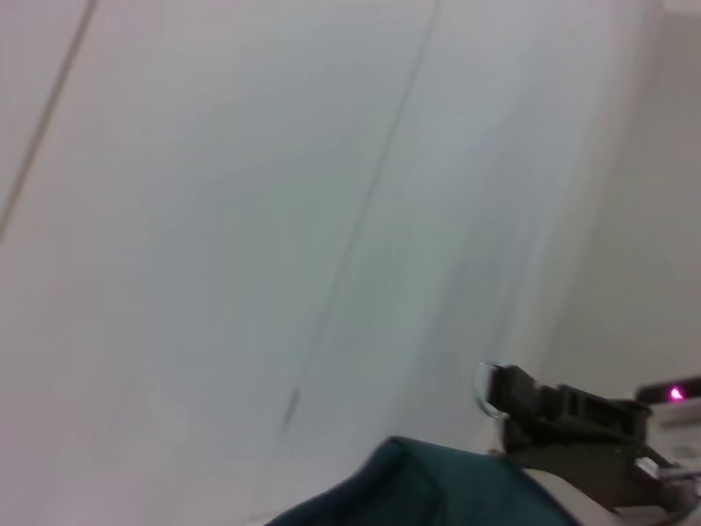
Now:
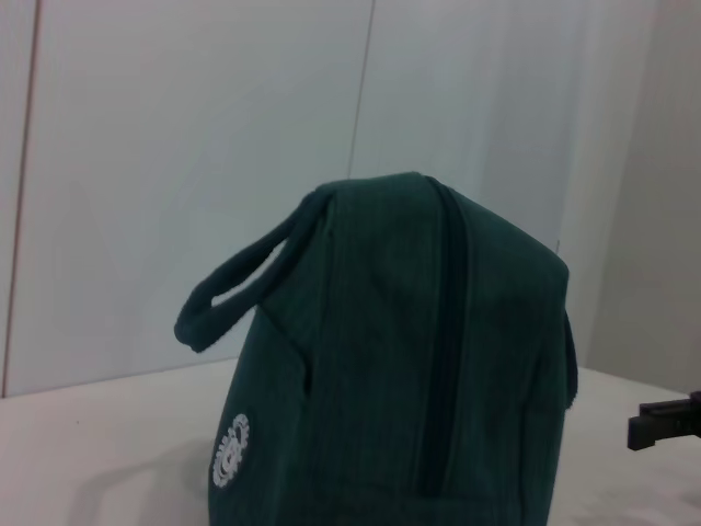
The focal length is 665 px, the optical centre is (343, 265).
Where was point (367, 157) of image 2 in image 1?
[331, 323]
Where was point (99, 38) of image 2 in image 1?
[80, 177]
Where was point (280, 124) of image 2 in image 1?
[254, 285]
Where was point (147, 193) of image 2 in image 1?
[87, 356]
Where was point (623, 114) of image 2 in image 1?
[556, 296]
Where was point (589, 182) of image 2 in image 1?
[518, 358]
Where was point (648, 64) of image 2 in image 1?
[584, 252]
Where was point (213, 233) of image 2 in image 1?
[150, 404]
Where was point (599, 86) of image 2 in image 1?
[542, 268]
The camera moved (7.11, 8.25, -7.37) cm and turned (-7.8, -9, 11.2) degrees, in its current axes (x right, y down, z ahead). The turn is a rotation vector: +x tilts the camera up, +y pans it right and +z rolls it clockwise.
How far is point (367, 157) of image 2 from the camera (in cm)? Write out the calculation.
In image 1: (331, 323)
Lens distortion: small
Without the rotation = (331, 323) rotated by (7.8, 9, -11.2) degrees = (438, 224)
Disparity in x = 438 - 367 = 71 px
Pixels from centre = 438 - 343 = 95 px
Depth = (focal length · move right - pixels from centre · move ahead) / disparity = (665 · 7.11 - 95 · (-7.37)) / 71 = (4728.15 - (-700.15)) / 71 = 5428.3 / 71 = 76.5 cm
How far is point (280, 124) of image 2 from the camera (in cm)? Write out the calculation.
In image 1: (254, 285)
Lens distortion: small
Without the rotation = (254, 285) rotated by (7.8, 9, -11.2) degrees = (355, 202)
Disparity in y = 202 - 124 = 78 px
Pixels from centre = 202 - 265 = -63 px
Depth = (focal length · move down - pixels from centre · move ahead) / disparity = (665 · 8.25 - (-63) · (-7.37)) / 78 = (5486.25 - 464.31) / 78 = 5021.94 / 78 = 64.4 cm
